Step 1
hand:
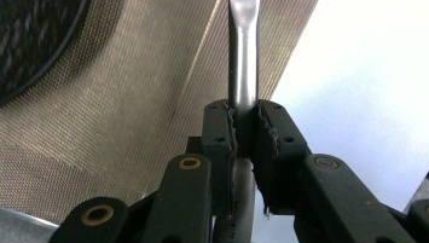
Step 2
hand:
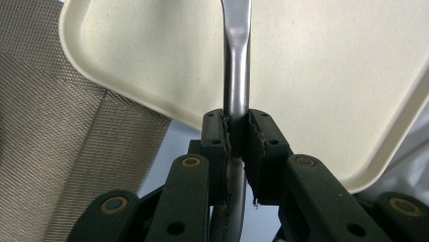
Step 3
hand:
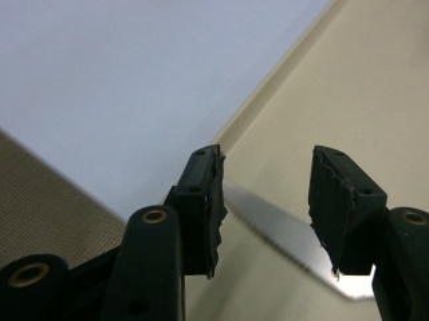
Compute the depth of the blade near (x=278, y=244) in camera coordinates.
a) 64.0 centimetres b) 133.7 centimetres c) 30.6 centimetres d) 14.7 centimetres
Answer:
d) 14.7 centimetres
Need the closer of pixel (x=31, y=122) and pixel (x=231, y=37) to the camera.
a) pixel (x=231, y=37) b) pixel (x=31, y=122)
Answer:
b) pixel (x=31, y=122)
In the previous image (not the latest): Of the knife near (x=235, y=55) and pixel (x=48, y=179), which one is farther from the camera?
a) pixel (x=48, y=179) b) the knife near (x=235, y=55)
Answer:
a) pixel (x=48, y=179)
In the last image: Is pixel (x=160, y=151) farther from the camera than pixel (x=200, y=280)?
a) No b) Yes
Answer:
b) Yes
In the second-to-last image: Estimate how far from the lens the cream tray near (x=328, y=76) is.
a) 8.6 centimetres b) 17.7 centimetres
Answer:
b) 17.7 centimetres
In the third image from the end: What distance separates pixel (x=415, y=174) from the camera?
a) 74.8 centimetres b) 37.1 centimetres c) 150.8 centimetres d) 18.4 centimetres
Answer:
d) 18.4 centimetres
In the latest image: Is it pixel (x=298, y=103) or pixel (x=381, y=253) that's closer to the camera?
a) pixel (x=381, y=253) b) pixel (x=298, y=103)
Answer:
a) pixel (x=381, y=253)
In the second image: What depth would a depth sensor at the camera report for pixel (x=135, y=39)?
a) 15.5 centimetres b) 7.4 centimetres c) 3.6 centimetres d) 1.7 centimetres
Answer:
a) 15.5 centimetres
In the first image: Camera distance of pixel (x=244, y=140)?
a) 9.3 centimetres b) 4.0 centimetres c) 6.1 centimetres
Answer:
a) 9.3 centimetres
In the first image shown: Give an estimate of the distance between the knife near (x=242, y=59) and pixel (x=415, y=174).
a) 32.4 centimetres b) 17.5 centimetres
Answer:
b) 17.5 centimetres
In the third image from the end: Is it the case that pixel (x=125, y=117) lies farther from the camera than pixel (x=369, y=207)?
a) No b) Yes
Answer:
b) Yes
